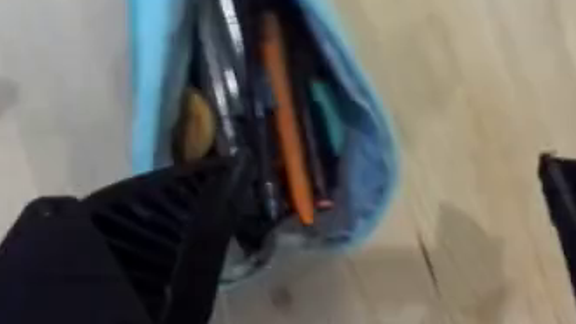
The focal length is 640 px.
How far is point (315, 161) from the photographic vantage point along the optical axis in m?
0.330

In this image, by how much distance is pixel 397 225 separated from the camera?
14.54 inches

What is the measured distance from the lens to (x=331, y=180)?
32.9 cm

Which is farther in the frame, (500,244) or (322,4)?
(500,244)

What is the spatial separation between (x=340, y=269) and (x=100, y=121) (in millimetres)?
154

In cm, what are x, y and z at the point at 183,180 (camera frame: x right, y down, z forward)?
(-2.6, 0.4, 16.8)

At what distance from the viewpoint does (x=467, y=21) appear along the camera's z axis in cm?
38.3

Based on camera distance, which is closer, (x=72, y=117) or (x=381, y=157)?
(x=381, y=157)

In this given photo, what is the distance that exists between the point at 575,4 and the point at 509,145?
0.352 feet

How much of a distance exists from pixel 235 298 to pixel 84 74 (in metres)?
0.147

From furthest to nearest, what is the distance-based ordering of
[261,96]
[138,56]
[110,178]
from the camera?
1. [110,178]
2. [261,96]
3. [138,56]

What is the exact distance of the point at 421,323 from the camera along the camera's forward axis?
366mm

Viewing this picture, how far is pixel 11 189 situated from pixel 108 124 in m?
0.057

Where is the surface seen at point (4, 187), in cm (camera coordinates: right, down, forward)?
(-14.3, 1.2, 35.7)

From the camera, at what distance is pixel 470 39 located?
15.04 inches

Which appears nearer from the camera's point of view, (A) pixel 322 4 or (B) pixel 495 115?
(A) pixel 322 4

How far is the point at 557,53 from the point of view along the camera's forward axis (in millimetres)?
386

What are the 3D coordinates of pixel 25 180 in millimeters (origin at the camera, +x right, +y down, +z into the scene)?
(-134, 8, 358)

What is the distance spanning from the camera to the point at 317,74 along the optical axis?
339 mm

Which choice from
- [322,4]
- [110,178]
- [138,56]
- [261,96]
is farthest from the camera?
[110,178]

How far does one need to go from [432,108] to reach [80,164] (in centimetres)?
19.8

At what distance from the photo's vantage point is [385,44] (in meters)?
0.378

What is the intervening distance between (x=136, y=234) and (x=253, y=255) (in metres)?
0.178
